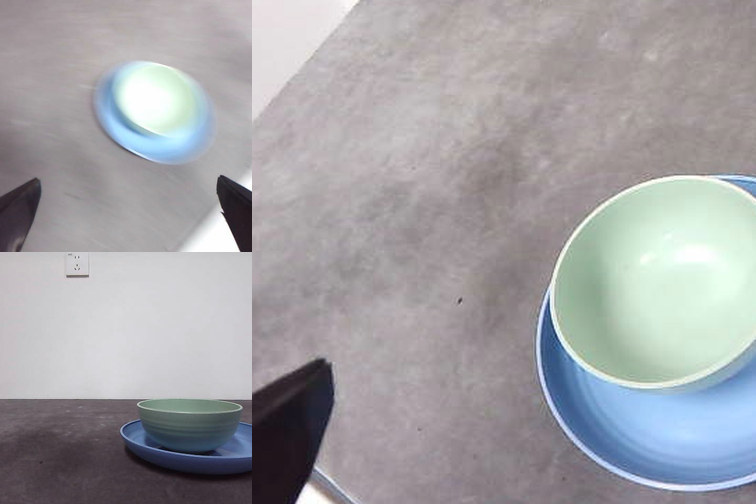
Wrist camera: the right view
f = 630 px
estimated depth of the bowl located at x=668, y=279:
41.0 cm
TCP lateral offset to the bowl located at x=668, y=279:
6.9 cm to the right
